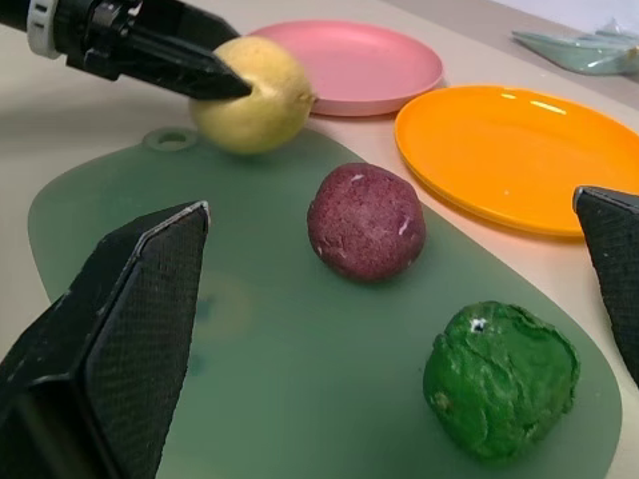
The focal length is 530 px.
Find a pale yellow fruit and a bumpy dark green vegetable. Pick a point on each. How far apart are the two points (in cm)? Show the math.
Pale yellow fruit: at (256, 123), depth ≈ 31.0 cm
Bumpy dark green vegetable: at (502, 371), depth ≈ 18.6 cm
Difference across the image ≈ 14.7 cm
Depth difference = 31.0 - 18.6 = 12.4 cm
Straight-line distance = sqrt(difference across the image^2 + depth difference^2) = sqrt(14.7^2 + 12.4^2) = 19.2 cm
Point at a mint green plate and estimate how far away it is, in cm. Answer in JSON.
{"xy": [300, 324], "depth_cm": 24.9}
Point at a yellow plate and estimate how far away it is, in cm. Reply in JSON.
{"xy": [508, 154], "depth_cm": 40.3}
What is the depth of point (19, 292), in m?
0.251
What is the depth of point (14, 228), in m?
0.286
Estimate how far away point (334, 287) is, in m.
0.271
